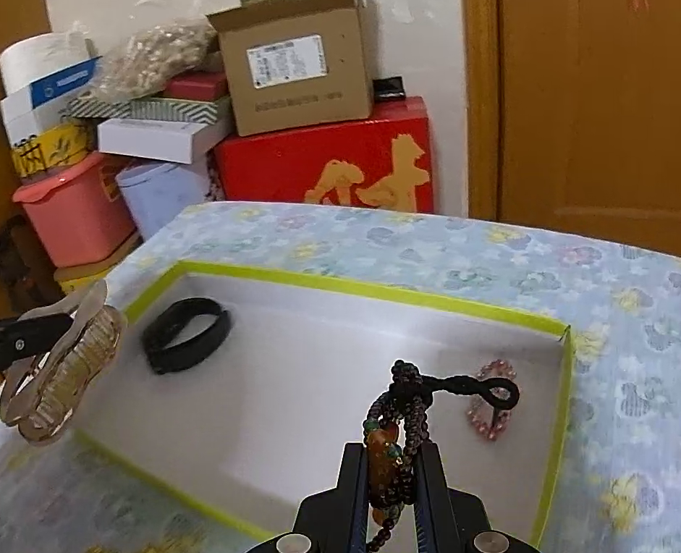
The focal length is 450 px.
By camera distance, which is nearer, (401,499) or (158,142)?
(401,499)

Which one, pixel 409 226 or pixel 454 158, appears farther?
pixel 454 158

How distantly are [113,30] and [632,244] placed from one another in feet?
4.461

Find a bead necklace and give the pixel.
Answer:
[397, 440]

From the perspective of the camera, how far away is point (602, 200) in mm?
895

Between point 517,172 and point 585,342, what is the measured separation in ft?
2.460

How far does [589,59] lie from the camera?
0.719 metres

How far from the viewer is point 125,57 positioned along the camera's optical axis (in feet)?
2.148

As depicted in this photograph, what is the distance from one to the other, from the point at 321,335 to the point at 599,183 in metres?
0.876

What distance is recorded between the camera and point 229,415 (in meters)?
0.240

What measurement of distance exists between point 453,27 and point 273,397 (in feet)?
2.688

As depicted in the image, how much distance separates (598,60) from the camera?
71.5 centimetres

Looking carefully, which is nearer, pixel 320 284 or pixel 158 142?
pixel 320 284

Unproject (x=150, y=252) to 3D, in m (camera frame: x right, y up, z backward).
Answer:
(-0.198, 0.030, -0.435)

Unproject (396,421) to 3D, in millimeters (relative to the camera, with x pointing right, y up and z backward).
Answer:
(16, -42, -125)

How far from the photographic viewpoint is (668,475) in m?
0.157

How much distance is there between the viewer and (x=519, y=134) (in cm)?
84.9

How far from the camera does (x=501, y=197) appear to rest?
94.3 cm
